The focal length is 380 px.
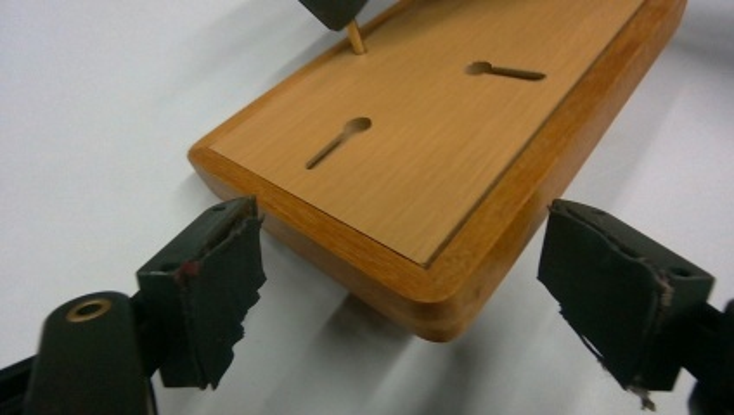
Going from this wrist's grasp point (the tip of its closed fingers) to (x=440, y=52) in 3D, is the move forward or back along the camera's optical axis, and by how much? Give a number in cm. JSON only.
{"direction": "forward", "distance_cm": 3.7}

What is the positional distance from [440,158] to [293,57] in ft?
0.450

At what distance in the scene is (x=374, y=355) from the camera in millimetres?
118

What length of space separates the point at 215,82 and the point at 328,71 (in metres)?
0.071

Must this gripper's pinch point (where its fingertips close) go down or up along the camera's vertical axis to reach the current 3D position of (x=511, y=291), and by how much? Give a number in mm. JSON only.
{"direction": "down", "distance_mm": 27}

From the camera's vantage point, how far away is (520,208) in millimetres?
82

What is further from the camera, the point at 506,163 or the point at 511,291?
the point at 511,291

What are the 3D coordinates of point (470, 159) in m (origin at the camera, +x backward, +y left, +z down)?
(-0.095, -0.026, -0.012)

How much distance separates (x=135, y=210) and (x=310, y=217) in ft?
0.323

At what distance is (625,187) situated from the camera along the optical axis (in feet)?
0.486

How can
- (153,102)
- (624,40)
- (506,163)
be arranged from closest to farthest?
(506,163)
(624,40)
(153,102)

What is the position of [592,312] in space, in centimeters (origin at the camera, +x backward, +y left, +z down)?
(-7.5, -4.5, 2.1)

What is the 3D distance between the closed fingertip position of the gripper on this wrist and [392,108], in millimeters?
37

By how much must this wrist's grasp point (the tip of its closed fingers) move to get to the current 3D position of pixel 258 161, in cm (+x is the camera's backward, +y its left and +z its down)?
(-0.6, 4.4, -1.6)

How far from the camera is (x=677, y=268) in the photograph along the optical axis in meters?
0.062

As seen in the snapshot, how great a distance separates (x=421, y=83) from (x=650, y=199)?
10.0 cm

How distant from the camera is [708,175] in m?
0.149

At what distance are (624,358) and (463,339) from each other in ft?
0.186

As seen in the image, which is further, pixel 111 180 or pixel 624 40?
pixel 111 180

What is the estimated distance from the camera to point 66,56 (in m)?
0.212

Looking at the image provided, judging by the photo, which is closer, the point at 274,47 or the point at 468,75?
the point at 468,75

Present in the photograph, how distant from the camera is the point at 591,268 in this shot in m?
0.074

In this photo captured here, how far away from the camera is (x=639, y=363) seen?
6.5cm

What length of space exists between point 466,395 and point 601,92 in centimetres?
9.4

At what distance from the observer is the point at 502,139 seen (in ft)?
0.318

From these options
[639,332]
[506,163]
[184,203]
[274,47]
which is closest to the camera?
[639,332]

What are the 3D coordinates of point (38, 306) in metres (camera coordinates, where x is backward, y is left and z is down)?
(-0.132, 0.116, 0.035)
